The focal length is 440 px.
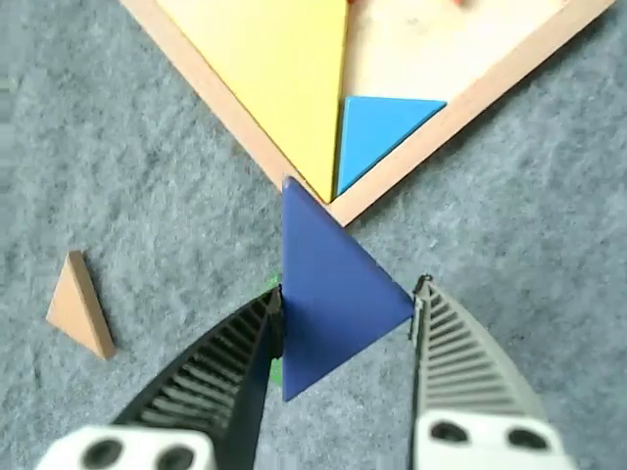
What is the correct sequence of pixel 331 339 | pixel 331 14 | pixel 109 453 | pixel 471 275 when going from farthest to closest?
pixel 471 275 → pixel 331 14 → pixel 331 339 → pixel 109 453

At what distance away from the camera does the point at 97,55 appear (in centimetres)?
17.2

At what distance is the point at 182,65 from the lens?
160mm

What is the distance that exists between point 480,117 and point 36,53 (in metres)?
0.172

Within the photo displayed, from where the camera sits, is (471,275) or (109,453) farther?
(471,275)

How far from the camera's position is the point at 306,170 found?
0.528 feet

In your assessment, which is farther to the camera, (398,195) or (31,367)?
(31,367)

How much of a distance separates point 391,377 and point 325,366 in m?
0.069

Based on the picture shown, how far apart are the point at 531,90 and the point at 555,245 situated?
0.055m

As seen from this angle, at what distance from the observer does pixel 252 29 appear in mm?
153

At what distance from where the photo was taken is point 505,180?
0.158 metres

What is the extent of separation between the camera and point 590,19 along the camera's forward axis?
0.137m

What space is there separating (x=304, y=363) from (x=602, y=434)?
13.3 cm

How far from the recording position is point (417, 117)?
0.152 metres

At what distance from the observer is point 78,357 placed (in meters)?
0.206

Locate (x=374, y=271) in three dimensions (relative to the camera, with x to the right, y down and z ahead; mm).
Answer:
(16, 10, 115)

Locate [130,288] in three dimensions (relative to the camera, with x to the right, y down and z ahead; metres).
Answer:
(-0.079, 0.023, 0.193)

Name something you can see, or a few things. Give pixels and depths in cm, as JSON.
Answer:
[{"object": "table", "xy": [119, 147], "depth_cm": 18.0}, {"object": "dark blue triangle", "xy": [328, 265], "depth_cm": 11.7}, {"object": "tray", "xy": [470, 93], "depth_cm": 14.8}, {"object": "tan triangle", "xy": [79, 305], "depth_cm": 18.9}]
